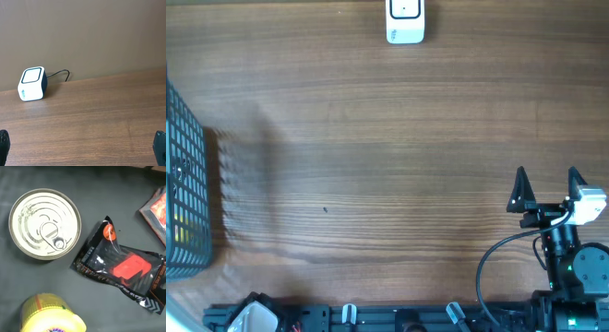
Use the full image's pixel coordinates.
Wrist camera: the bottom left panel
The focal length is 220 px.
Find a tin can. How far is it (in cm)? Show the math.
Location: (44, 223)
Opposite edges: (9, 224), (80, 224)
Apparent size = 80 − 9 = 71 px
Physical size ≈ 7.4 cm
Distance from the camera = focal length × physical size ÷ apparent size = 220 × 7.4 ÷ 71 = 22.9 cm
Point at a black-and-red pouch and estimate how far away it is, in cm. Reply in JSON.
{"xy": [128, 266], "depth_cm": 28.4}
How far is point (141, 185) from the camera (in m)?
0.306
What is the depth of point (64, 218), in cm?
24.0
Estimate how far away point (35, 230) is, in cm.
23.1
